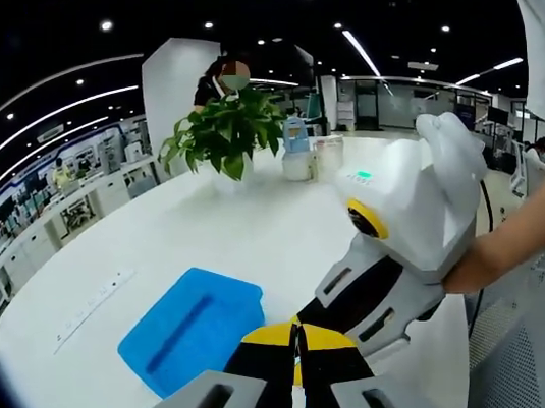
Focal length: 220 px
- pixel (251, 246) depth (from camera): 40.5 cm
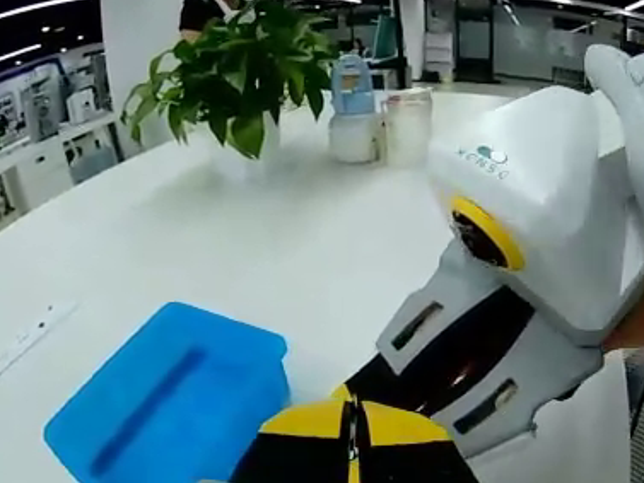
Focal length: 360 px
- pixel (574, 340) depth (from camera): 9.4 cm
